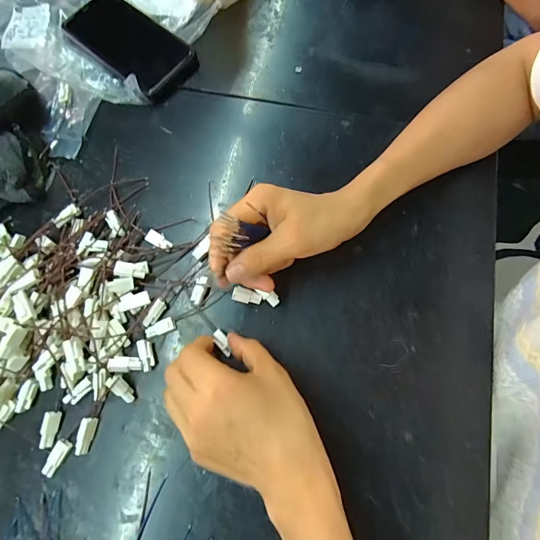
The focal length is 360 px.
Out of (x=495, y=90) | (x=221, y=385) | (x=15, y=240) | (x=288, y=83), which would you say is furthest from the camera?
(x=288, y=83)

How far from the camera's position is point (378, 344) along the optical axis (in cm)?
30.7

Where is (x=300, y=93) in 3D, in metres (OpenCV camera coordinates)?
(0.032, -0.188, 0.361)

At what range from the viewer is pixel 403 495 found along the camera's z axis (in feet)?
0.933

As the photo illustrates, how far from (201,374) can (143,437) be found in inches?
3.99

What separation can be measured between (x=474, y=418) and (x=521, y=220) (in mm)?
847

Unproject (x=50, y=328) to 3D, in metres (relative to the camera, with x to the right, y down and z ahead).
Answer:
(-0.169, 0.043, 0.286)

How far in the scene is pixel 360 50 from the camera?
379mm

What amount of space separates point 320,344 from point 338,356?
1.7 centimetres

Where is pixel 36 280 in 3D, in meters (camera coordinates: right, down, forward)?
(-0.186, 0.006, 0.291)

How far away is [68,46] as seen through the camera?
381mm

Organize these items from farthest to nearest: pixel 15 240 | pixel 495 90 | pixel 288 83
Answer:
1. pixel 288 83
2. pixel 15 240
3. pixel 495 90

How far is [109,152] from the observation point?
1.192ft

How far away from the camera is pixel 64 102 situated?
369mm

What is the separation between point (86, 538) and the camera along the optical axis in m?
0.291

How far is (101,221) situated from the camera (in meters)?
0.336

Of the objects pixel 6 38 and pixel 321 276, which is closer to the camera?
pixel 321 276

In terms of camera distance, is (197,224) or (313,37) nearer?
(197,224)

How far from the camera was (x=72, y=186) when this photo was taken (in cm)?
35.4

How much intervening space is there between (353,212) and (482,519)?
0.239 meters

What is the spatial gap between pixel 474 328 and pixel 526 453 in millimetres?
92

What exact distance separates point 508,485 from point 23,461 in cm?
37.9

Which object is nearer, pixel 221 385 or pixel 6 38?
pixel 221 385
